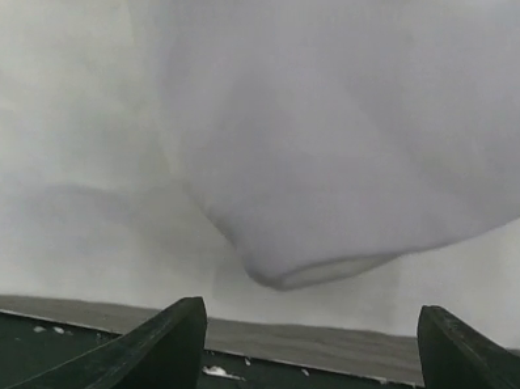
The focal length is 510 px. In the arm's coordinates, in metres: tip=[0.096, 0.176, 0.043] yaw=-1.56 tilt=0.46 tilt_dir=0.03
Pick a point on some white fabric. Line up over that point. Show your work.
White fabric: at (364, 102)
Going straight down, the gripper lands at: (311, 272)
Gap right in the image ~ 0.016 m
Gap up in the image ~ 0.057 m
Image right, in the arm's axes = (cos(yaw), sin(yaw)) = (cos(-1.56), sin(-1.56)) = (0.011, -1.000)
Image up, in the arm's axes = (-sin(yaw), cos(yaw)) = (1.000, 0.011)
Move = gap right * image right + gap up * image up = 0.016 * (0.011, -1.000) + 0.057 * (1.000, 0.011) = (0.057, -0.015) m
New position = tip + move = (0.096, 0.176) + (0.057, -0.015) = (0.153, 0.161) m
Length of the move = sqrt(0.057**2 + (-0.015)**2) = 0.059 m
Lined up already (within 0.02 m)? 0.059 >= 0.02, so no
